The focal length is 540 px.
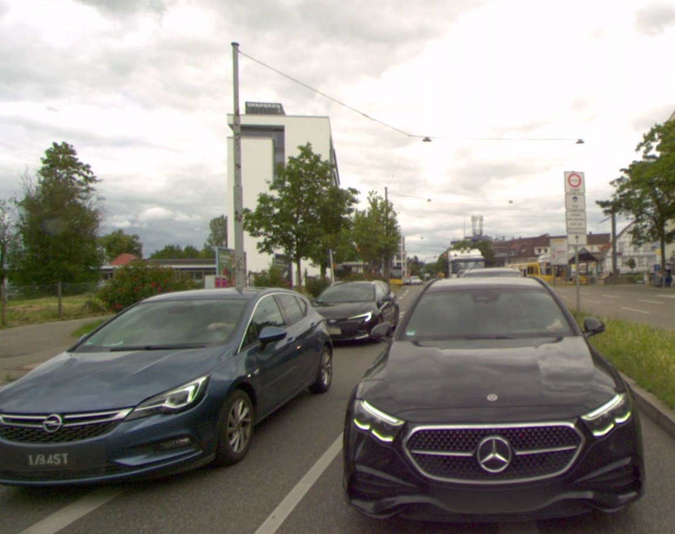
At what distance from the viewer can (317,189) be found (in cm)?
3089

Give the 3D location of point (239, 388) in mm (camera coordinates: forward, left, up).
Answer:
(5012, 756, -1058)

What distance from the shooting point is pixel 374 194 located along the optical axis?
57.7m

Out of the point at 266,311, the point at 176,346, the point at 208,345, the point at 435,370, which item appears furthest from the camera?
the point at 176,346

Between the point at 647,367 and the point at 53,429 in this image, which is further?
the point at 647,367

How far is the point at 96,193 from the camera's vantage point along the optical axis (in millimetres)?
63484

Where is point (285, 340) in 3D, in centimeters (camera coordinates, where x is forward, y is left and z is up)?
(634, 48, -82)

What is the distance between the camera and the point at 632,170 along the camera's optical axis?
3922 cm

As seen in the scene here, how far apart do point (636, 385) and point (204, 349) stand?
4.93 m

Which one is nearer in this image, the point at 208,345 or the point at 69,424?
the point at 69,424

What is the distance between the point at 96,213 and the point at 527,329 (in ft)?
184

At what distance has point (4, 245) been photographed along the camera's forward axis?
2142 inches

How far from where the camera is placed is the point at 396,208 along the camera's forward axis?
184 ft

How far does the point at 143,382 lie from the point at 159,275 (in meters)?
13.2

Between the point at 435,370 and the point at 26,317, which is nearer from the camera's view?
the point at 435,370

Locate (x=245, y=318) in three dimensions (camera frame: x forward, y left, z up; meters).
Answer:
(5.84, 0.82, -0.53)

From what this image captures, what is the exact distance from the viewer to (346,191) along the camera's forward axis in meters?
29.1

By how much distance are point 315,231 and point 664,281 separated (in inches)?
1085

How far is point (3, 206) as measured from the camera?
5402 centimetres

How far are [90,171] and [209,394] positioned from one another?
61660mm

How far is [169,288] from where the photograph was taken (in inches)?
693

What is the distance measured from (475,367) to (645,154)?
4097cm

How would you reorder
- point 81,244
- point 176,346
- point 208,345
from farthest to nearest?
point 81,244 → point 176,346 → point 208,345
